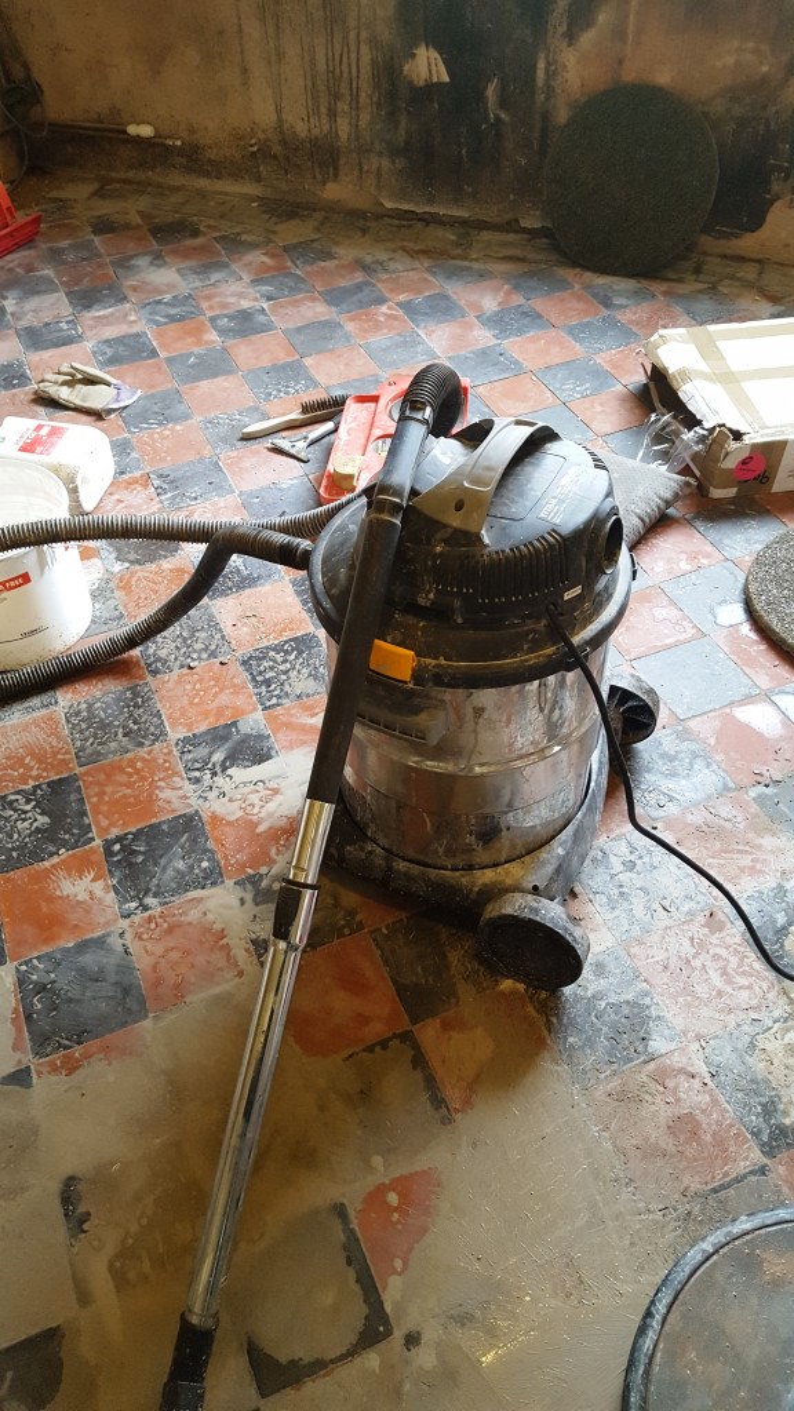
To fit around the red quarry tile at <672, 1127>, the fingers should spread 0.14m.
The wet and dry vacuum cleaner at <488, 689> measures 0.36m across.
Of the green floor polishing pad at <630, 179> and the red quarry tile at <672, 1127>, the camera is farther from the green floor polishing pad.
